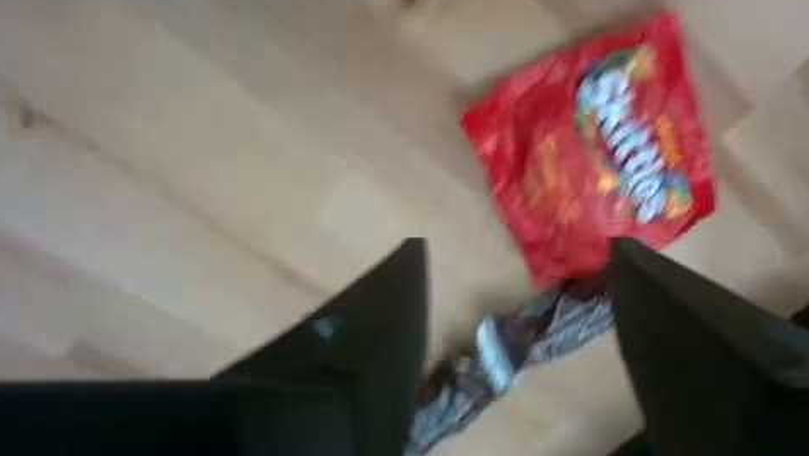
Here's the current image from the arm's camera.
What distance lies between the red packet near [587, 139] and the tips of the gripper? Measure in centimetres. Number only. 8.5
